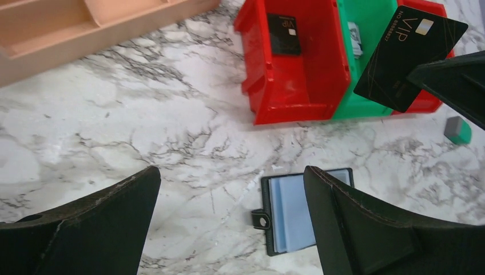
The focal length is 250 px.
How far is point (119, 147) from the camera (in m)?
0.28
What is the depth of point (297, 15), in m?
0.37
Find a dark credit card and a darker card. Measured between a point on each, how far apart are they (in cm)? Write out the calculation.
Dark credit card: at (421, 35), depth ~ 20.4 cm
Darker card: at (282, 23), depth ~ 36.9 cm
Difference in the image plane ~ 12.7 cm
Depth difference = 36.9 - 20.4 = 16.5 cm
Straight-line distance = sqrt(difference in the image plane**2 + depth difference**2) = sqrt(12.7**2 + 16.5**2) = 20.8 cm
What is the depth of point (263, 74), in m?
0.28
